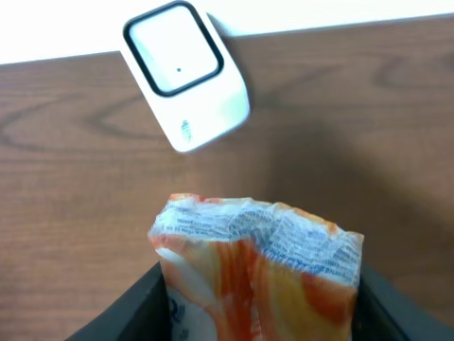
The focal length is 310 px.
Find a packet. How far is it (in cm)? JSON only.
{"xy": [260, 261], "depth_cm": 7.1}
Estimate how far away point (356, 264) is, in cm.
7.3
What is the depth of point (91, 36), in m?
0.360
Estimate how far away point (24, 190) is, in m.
0.309
